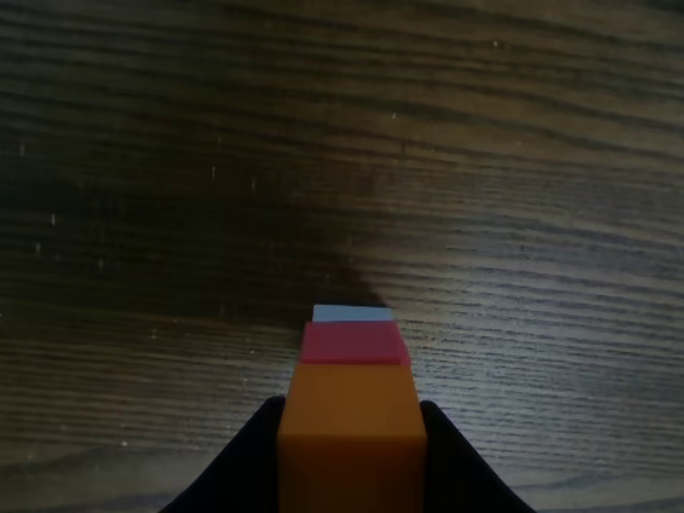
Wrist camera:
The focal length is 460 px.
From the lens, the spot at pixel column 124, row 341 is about 155 mm away.
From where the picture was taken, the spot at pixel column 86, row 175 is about 146 mm away.
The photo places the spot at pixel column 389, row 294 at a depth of 156 mm.
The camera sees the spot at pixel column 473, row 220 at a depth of 153 mm.
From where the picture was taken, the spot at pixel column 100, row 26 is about 140 mm away.
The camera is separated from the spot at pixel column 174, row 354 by 157 mm.
